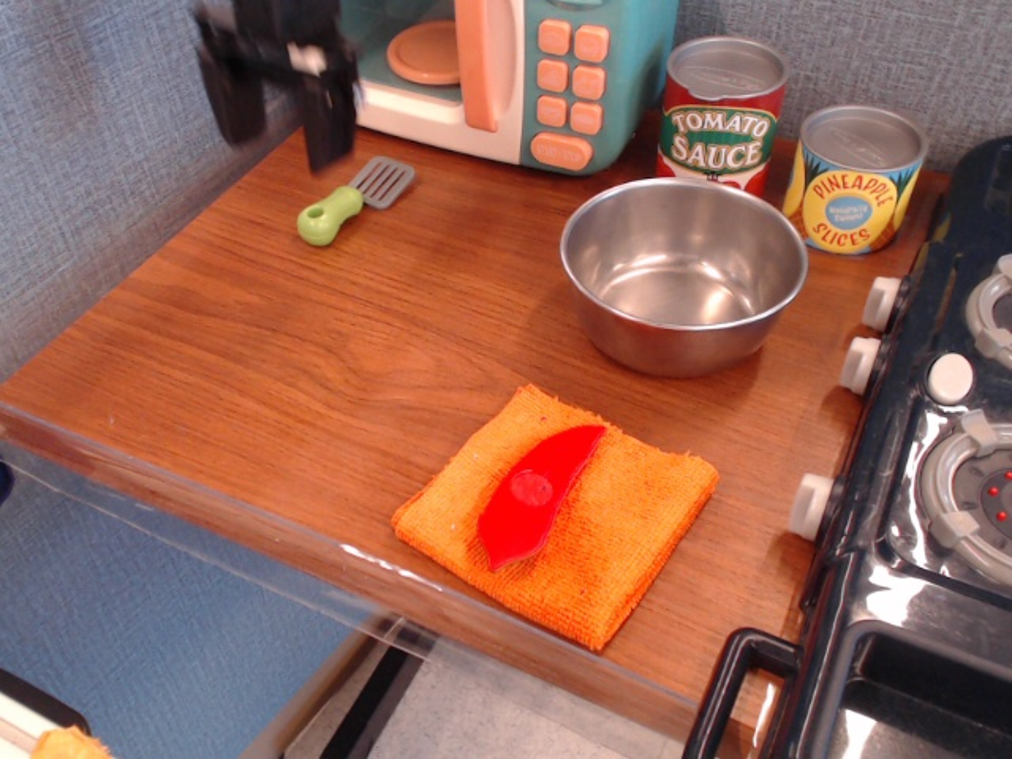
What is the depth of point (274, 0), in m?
0.438
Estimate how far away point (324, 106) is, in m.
0.452
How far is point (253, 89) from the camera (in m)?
0.503
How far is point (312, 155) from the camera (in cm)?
47.4
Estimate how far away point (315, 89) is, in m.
0.447
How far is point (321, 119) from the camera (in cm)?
45.5
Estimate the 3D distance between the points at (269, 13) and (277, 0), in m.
0.007
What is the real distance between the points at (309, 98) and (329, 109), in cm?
1.1
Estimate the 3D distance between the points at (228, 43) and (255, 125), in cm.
4.5
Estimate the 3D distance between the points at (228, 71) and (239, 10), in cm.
4.1
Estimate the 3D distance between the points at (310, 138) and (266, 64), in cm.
4.4
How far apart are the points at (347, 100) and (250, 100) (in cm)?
7.9
